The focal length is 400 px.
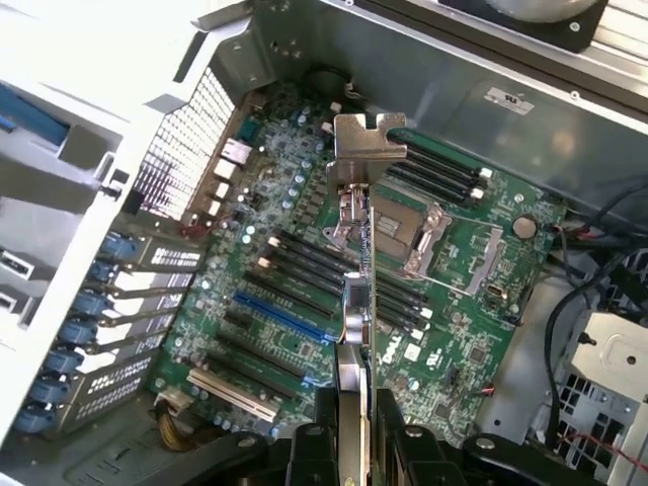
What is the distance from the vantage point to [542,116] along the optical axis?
0.845 ft

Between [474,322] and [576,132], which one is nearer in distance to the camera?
[576,132]

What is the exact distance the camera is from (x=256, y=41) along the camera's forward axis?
0.885ft

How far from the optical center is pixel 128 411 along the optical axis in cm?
33.1

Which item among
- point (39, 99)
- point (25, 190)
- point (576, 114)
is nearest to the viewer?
point (576, 114)

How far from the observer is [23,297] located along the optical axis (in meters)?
0.39

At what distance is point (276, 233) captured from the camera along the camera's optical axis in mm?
358

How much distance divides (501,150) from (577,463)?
247 mm

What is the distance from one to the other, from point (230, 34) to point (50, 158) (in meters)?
0.27

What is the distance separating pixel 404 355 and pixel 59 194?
1.151 feet

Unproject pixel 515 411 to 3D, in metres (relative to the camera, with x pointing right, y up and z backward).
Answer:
(0.172, -0.146, -0.352)

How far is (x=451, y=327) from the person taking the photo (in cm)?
35.2

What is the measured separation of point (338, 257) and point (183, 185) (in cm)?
14.6

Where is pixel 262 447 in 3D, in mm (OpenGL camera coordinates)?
(-14, -45, -90)

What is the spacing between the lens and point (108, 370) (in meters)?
0.29

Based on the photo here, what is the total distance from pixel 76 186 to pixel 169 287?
15.5 centimetres

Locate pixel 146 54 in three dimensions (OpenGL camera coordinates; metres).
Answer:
(-0.189, 0.207, -0.422)

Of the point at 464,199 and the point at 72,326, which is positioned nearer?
the point at 72,326

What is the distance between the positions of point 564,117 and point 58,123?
410mm

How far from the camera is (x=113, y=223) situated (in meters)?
0.23

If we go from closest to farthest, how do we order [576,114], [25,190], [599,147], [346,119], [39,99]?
[346,119]
[576,114]
[599,147]
[25,190]
[39,99]

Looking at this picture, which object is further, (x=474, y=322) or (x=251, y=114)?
(x=251, y=114)

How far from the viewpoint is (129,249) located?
0.842 feet
